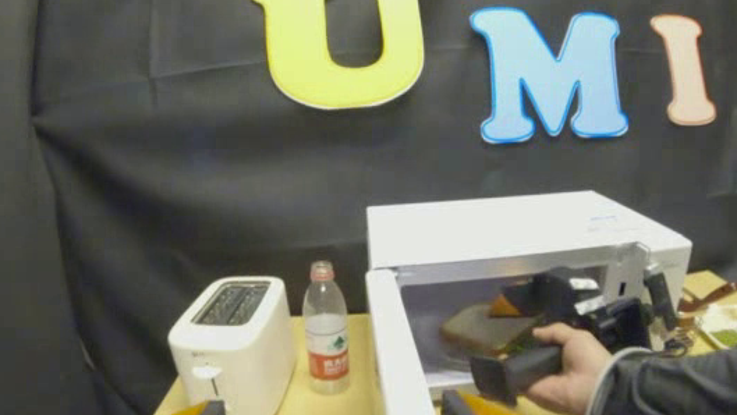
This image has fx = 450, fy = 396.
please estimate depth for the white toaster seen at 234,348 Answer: approximately 501 mm
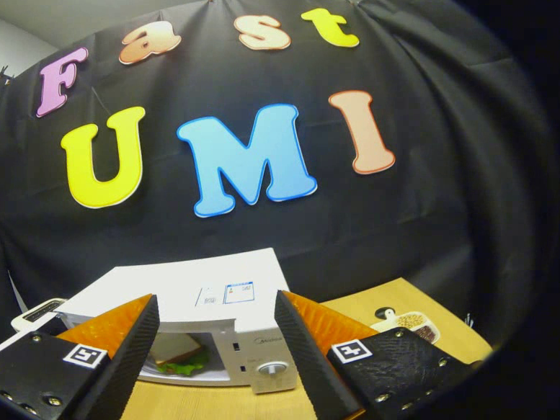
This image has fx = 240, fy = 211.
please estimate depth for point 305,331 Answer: approximately 104 mm
